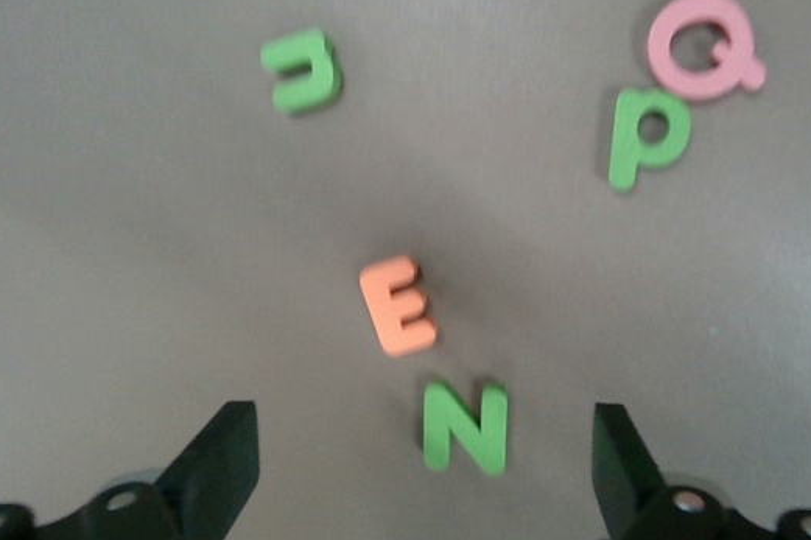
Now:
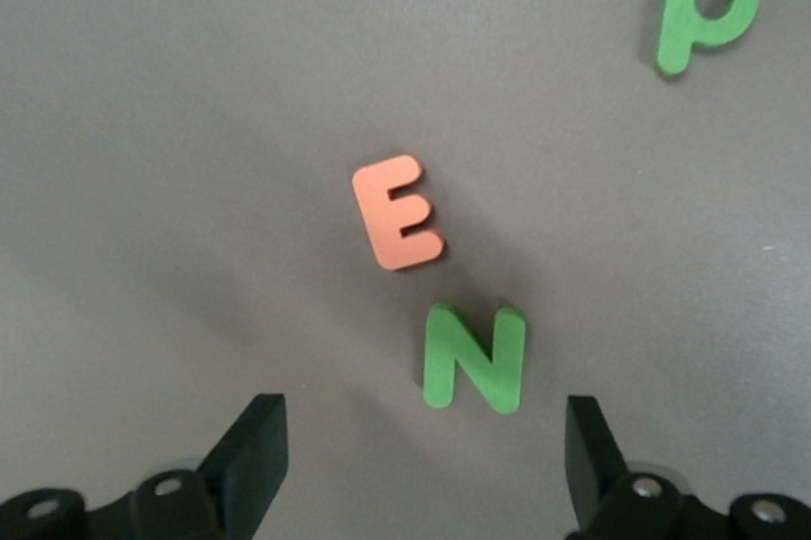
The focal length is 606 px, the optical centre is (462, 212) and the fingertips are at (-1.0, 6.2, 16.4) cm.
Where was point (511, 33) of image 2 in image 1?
[488, 156]
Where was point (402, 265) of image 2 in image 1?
[402, 351]
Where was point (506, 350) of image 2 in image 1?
[492, 421]
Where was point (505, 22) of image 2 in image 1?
[482, 147]
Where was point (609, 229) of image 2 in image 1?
[577, 315]
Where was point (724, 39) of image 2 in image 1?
[664, 160]
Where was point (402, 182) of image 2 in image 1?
[401, 281]
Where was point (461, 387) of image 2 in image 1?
[455, 453]
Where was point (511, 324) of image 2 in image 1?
[496, 398]
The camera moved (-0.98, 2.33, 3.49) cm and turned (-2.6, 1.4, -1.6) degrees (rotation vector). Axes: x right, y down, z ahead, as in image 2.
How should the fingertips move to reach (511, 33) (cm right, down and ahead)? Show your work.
Match in image 1: (488, 156)
Lens distortion: small
With the camera's turn undone = (488, 156) rotated by (2.6, -1.4, 1.6) degrees = (475, 129)
Disparity in y = 129 - 33 = 96 px
Pixels from centre = 129 - 212 = -83 px
Depth = (focal length * move down - pixels from centre * move ahead) / disparity = (606 * 2.33 - (-83) * 3.49) / 96 = (1411.98 - (-289.67)) / 96 = 1701.65 / 96 = 17.7 cm
Right of the camera = (x - centre x) * depth / focal length = (511 - 462) * 17.7 / 606 = 1.4 cm
Down from the camera = (y - centre y) * depth / focal length = (33 - 212) * 17.7 / 606 = -5.2 cm
From the fingertips = (right, down, depth) - fingertips = (1.4, -5.2, 17.7) - (-1.0, 6.2, 16.4) = (2.4, -11.4, 1.3) cm
Between the fingers? no
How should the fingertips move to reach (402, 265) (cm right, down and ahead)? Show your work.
Match in image 1: (402, 351)
Lens distortion: small
With the camera's turn undone = (402, 351) rotated by (2.6, -1.4, 1.6) degrees = (384, 321)
Disparity in y = 321 - 265 = 56 px
Pixels from centre = 321 - 212 = 109 px
Depth = (focal length * move down - pixels from centre * move ahead) / disparity = (606 * 2.33 - 109 * 3.49) / 56 = (1411.98 - 380.41) / 56 = 1031.57 / 56 = 18.4 cm
Right of the camera = (x - centre x) * depth / focal length = (402 - 462) * 18.4 / 606 = -1.8 cm
Down from the camera = (y - centre y) * depth / focal length = (265 - 212) * 18.4 / 606 = 1.6 cm
From the fingertips = (right, down, depth) - fingertips = (-1.8, 1.6, 18.4) - (-1.0, 6.2, 16.4) = (-0.8, -4.6, 2.0) cm
Between the fingers? no
